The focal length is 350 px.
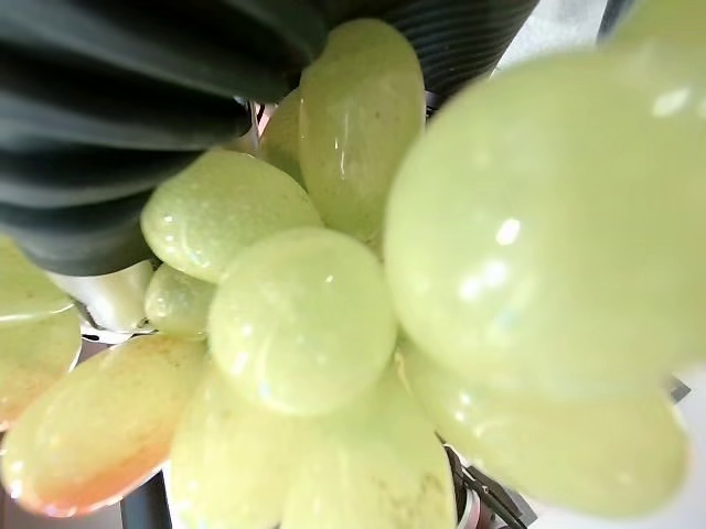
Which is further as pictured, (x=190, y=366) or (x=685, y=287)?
(x=190, y=366)

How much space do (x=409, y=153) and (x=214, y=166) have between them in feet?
0.12

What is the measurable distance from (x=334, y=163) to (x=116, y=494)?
0.08 metres

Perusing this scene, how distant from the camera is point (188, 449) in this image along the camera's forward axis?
6.8 centimetres

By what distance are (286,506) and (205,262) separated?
4.5cm

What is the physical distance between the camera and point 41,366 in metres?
0.08

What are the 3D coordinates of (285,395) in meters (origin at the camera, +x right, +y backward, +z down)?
(-0.009, -0.057, 0.018)

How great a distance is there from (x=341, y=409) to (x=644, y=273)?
48mm

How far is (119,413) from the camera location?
0.07 metres

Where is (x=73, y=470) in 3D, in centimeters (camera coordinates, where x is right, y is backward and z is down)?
(-4.8, -6.5, 3.4)

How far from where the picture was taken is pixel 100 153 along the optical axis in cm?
5.0

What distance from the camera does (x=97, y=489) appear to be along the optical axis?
0.221ft

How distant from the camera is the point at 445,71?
7.8 centimetres

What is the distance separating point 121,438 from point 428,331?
61 mm

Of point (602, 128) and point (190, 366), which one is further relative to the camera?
point (190, 366)

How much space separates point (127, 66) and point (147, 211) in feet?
0.08

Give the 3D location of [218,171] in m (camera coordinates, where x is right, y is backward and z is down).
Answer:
(-0.020, -0.060, -0.019)

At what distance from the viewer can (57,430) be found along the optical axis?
6.5cm

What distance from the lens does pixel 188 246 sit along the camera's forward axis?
0.198ft

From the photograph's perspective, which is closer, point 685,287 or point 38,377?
point 685,287

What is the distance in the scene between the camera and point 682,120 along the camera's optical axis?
0.139ft
